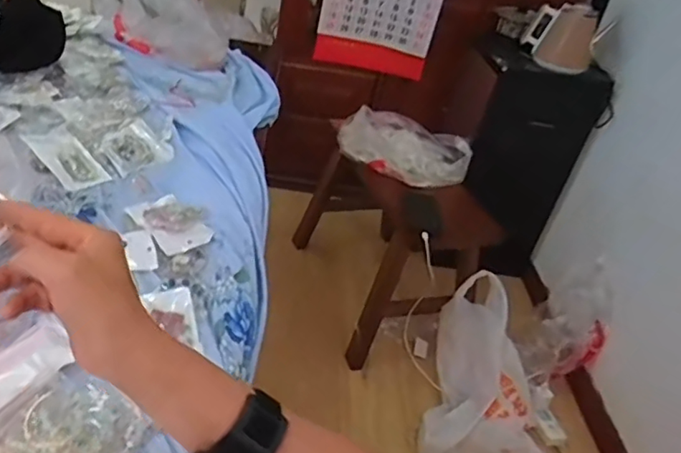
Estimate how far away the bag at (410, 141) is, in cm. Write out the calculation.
Opposite edges: (333, 122), (466, 173)
Physical size ≈ 37.8 cm
Apparent size = √((466 - 333)² + (173 - 122)²) = 142 px
Focal length ≈ 570 px
Depth = focal length × physical size / apparent size = 570 × 37.8 / 142 = 151.7 cm
